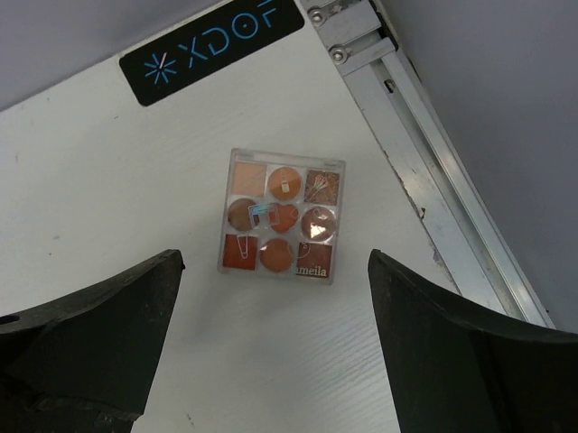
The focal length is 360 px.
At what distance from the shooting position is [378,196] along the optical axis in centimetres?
20.9

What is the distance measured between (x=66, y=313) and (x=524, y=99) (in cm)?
21.7

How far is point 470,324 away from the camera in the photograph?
7.6cm

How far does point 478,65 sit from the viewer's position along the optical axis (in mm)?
197

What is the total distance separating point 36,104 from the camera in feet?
0.688

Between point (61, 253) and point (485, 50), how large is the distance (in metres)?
0.263

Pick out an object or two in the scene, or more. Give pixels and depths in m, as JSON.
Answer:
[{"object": "black XDOF label", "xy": [212, 50], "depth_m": 0.212}, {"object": "metal rail", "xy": [434, 181], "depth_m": 0.223}]

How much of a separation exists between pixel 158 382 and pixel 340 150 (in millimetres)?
172

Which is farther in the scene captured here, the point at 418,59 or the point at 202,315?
the point at 418,59

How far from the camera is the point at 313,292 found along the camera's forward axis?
206mm

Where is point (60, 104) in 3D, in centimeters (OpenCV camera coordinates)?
(-13.7, -7.1, 21.0)

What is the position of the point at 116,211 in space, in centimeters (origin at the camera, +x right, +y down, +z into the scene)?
(-10.2, -0.6, 20.7)

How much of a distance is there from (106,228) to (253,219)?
3.43 inches

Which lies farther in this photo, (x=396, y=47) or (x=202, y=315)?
(x=396, y=47)

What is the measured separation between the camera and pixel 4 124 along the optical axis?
209 millimetres

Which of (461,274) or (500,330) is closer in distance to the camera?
(500,330)

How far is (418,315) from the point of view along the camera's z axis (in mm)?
95

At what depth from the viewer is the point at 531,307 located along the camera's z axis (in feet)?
0.732
